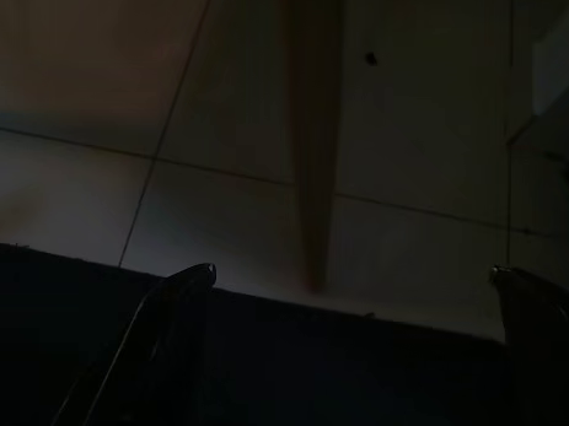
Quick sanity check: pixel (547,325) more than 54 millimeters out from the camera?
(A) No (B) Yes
B
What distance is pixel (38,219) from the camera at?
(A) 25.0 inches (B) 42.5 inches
A
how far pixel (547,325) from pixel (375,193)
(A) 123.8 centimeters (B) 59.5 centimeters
B
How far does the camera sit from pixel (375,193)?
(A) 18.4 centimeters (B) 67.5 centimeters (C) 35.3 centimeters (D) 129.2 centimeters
B
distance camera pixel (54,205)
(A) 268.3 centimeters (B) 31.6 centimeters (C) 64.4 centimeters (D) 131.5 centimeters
C
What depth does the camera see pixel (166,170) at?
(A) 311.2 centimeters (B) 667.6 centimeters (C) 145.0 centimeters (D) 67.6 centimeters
D
